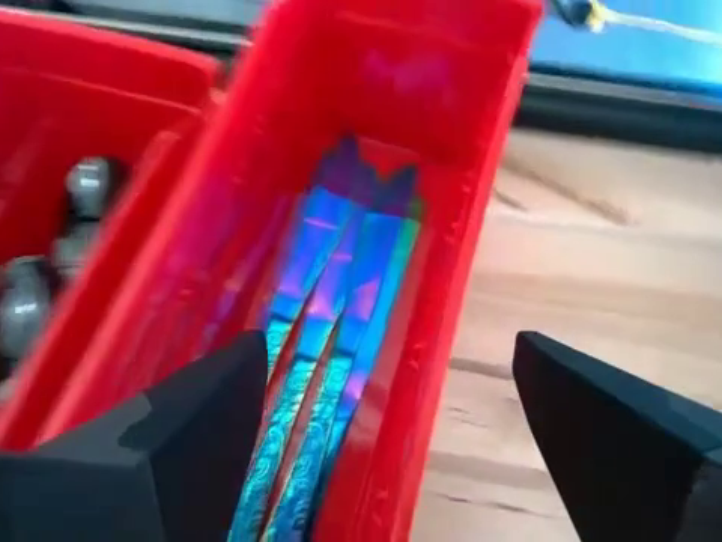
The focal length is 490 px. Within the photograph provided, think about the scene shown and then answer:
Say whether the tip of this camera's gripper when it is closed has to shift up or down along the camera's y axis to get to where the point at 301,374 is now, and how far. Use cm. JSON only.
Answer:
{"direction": "down", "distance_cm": 2.9}

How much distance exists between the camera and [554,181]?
27.5 cm

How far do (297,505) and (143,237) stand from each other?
127 millimetres

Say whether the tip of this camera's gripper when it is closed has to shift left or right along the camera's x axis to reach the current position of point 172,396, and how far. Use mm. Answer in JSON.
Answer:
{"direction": "left", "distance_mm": 36}

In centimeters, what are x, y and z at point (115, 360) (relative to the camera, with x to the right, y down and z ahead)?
(-7.1, 2.6, 13.8)

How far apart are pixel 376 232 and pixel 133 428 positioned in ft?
0.655

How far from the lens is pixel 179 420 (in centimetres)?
6.4

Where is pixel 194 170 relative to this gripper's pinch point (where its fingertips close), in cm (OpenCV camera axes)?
(-6.2, -5.1, 4.7)

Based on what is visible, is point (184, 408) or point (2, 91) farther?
point (2, 91)

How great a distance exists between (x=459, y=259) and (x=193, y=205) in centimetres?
8.7

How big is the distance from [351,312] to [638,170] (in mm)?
185

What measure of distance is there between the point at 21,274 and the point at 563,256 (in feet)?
0.835

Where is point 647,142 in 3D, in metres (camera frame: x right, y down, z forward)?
(0.166, -0.075, 0.284)

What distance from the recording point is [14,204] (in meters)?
0.210

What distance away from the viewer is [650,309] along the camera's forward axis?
0.250 meters

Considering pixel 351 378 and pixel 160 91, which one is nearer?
pixel 160 91

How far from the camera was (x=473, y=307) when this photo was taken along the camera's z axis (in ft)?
0.810

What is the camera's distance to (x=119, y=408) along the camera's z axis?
0.223ft

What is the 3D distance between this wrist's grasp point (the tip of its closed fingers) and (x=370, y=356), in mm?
122

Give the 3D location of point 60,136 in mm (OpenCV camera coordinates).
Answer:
(-141, -63, 225)

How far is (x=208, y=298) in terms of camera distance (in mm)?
189

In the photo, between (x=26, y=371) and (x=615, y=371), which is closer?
(x=615, y=371)

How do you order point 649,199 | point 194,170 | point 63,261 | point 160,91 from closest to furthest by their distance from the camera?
point 194,170 < point 160,91 < point 63,261 < point 649,199

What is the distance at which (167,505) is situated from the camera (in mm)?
60

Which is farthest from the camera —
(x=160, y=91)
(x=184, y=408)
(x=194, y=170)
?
(x=160, y=91)

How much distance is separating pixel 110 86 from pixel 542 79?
0.749 ft

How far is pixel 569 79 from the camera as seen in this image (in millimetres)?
286
